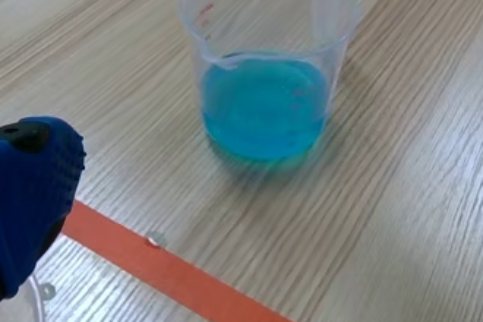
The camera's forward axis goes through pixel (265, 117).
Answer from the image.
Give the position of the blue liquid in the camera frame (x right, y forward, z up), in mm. -1, 307, 6
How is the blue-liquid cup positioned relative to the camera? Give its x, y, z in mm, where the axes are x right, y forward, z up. 4, 358, 59
